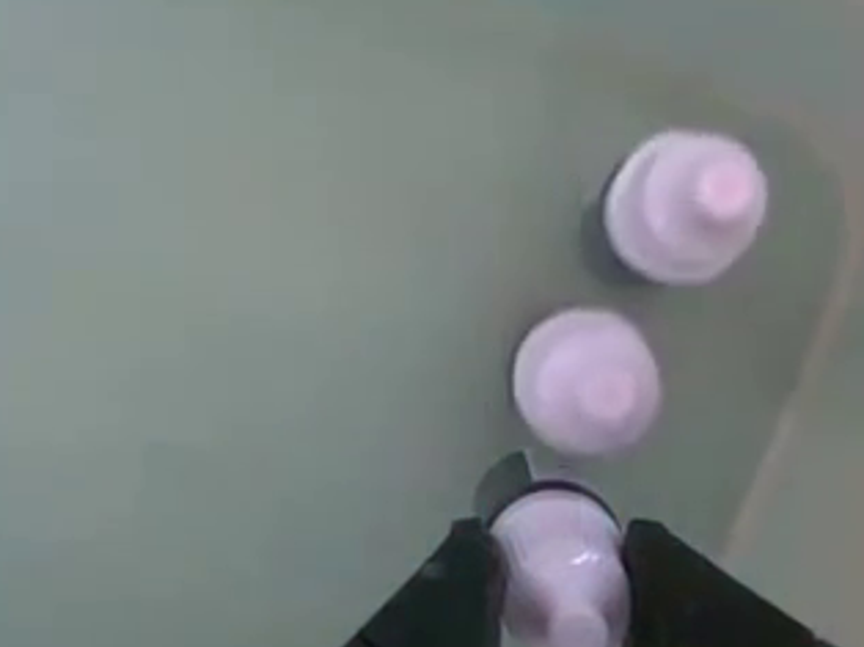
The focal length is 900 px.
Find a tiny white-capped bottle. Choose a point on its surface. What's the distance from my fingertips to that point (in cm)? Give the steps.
Where the fingertips would meet: pixel (580, 568), depth ≈ 10.9 cm
Tiny white-capped bottle: pixel (686, 196), depth ≈ 9.7 cm
Forward = object depth − fingertip depth = 9.7 − 10.9 = -1.2 cm
Right of the fingertips ≈ 1.1 cm
Down from the fingertips ≈ -4.2 cm
Total distance = √(forward² + right² + down²) = √((-1.2)² + 1.1² + (-4.2)²) = 4.5 cm
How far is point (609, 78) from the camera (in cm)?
13.5
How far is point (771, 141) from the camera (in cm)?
13.7
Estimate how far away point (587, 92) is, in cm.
13.5
